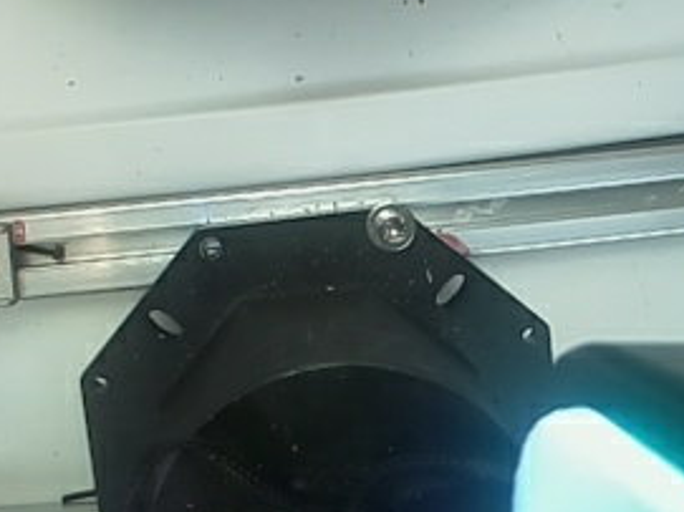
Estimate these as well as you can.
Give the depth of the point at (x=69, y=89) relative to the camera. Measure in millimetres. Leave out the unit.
275
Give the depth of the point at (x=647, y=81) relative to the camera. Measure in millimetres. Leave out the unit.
298
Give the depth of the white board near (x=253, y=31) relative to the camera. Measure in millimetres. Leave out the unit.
280
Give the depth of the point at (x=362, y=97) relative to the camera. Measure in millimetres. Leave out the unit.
286
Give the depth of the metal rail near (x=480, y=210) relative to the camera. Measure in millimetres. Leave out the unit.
295
